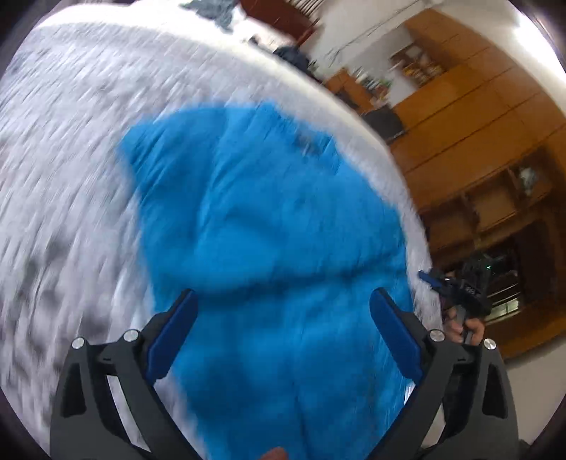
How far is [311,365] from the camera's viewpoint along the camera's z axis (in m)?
0.170

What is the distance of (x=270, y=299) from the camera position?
176 millimetres

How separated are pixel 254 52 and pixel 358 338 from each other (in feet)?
2.268

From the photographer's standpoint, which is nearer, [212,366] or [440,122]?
[212,366]

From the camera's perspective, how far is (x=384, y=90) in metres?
2.452

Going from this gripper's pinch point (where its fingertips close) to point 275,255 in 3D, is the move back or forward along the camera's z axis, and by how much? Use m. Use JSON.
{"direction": "forward", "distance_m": 0.068}

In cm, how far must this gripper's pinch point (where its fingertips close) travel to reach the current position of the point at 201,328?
6.6

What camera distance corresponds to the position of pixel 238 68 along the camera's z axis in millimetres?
344

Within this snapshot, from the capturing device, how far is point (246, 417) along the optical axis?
4.66 inches

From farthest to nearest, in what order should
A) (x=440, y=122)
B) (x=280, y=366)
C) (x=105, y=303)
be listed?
(x=440, y=122)
(x=280, y=366)
(x=105, y=303)

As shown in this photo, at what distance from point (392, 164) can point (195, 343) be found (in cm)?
97.7

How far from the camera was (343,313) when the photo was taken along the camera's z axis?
224mm

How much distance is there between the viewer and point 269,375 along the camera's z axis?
144 millimetres

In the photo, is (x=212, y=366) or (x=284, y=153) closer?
(x=212, y=366)

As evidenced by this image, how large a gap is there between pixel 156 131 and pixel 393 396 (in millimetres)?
455

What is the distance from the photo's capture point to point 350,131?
60.1cm

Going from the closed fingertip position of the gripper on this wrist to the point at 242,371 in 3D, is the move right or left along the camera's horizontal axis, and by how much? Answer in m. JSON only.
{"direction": "left", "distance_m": 0.031}

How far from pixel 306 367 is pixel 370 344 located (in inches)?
4.38

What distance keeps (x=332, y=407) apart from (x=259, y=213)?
0.214 metres

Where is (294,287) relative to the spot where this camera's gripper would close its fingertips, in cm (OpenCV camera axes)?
(0.9, 1.6, 6.7)

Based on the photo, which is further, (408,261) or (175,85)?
(408,261)

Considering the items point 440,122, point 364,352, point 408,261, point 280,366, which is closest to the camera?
point 280,366

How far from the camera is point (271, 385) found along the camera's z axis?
0.466 ft

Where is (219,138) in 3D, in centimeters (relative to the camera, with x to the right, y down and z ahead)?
(-6.9, -10.1, 20.8)

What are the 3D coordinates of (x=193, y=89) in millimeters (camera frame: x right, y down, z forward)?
(-131, -206, 243)

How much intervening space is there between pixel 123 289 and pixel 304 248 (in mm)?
173

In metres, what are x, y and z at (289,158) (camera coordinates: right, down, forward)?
(0.006, -0.100, 0.283)
